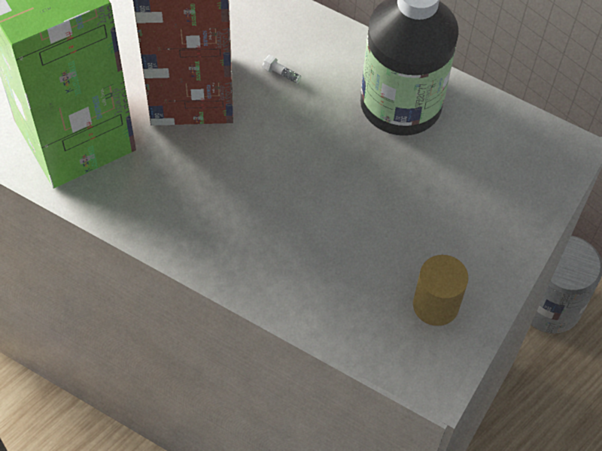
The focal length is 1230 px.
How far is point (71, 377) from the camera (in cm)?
131.5
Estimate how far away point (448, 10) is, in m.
0.93
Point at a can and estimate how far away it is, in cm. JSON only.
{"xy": [570, 288], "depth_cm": 132.9}
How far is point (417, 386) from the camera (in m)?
0.89
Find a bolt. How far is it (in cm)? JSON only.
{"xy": [280, 69], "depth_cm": 101.5}
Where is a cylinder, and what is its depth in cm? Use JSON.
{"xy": [440, 289], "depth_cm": 87.6}
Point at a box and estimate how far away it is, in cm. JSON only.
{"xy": [65, 83], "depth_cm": 86.7}
